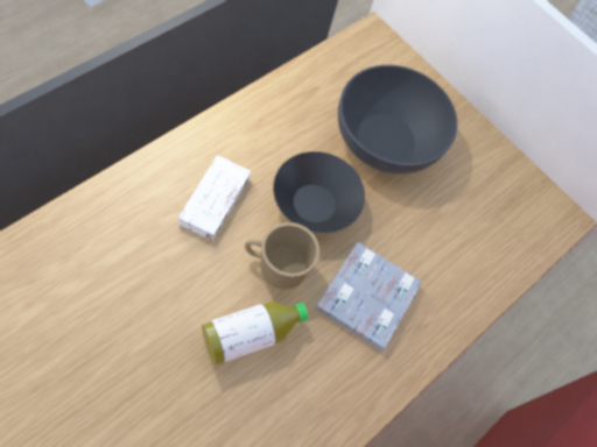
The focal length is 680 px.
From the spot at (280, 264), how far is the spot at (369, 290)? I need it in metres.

0.158

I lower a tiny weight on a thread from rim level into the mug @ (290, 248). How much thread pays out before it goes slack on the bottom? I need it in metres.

0.069

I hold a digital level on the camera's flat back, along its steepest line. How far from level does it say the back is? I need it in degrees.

28

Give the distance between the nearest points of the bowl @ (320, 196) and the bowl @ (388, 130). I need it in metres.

0.024

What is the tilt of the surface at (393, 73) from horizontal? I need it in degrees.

83

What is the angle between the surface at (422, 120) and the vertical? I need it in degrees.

49

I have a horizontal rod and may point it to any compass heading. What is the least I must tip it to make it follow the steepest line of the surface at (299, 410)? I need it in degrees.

0

